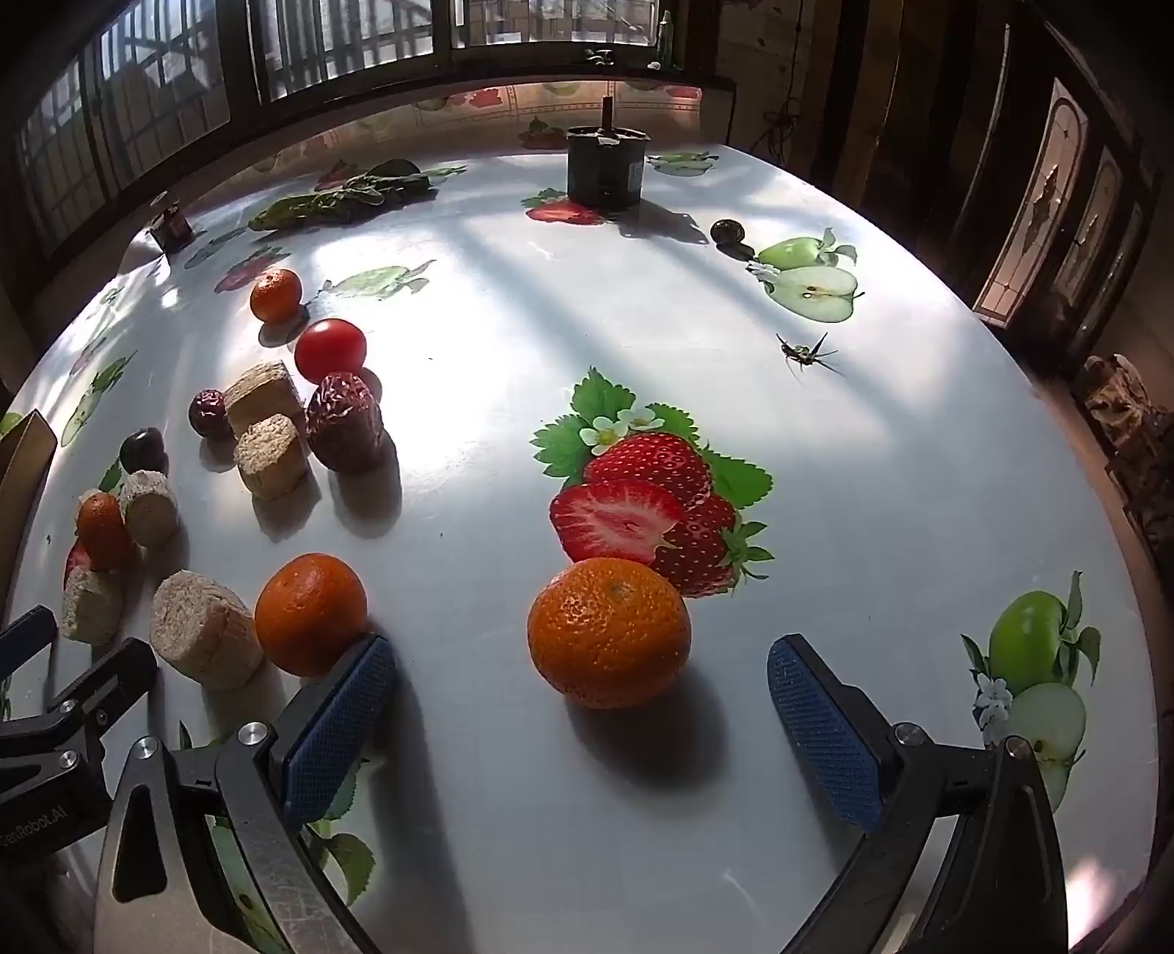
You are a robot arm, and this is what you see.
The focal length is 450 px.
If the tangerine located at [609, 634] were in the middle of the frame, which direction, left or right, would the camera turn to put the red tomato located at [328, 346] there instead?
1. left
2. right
1
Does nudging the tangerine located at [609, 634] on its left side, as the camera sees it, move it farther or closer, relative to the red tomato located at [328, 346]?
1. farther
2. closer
1
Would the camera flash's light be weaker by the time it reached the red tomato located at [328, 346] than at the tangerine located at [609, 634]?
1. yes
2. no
1
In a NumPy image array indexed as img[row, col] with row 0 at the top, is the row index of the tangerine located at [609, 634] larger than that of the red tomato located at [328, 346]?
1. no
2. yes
2
